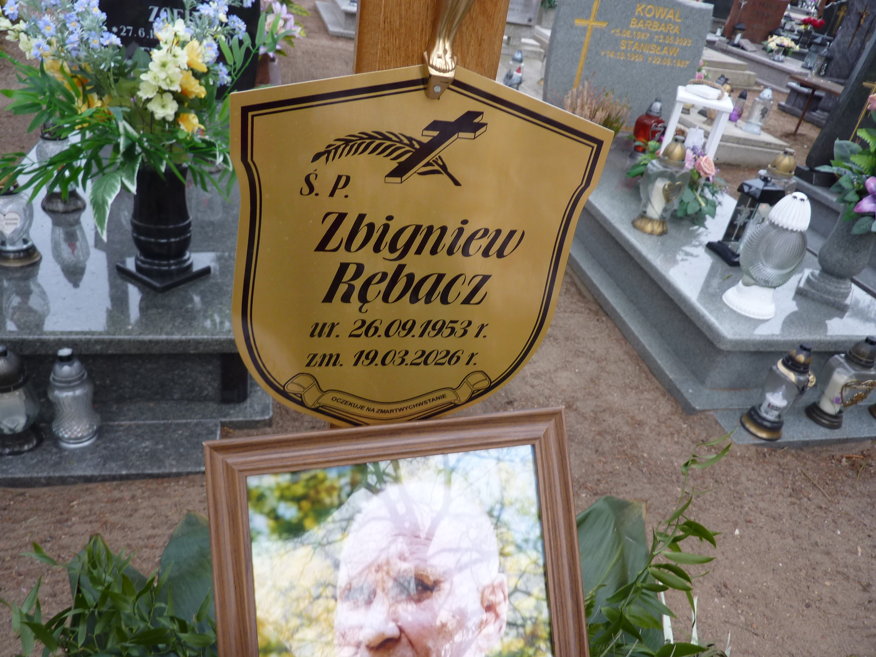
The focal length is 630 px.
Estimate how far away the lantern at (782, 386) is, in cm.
171.5
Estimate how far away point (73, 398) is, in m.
1.260
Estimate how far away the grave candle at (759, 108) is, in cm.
464.4
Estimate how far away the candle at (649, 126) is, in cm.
331.2
